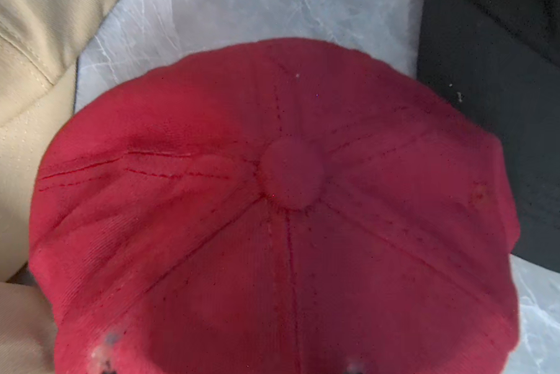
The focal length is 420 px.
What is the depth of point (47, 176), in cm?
15.4
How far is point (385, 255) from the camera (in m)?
0.107
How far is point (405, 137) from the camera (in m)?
0.119
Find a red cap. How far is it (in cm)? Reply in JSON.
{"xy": [277, 228], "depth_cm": 10.5}
